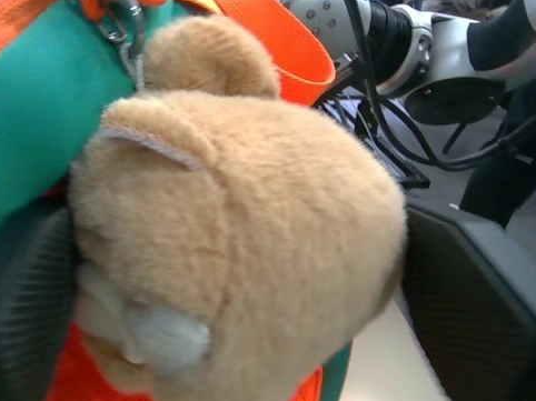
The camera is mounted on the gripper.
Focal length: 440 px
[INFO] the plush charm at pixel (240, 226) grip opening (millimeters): 70
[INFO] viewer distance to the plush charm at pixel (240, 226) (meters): 0.071
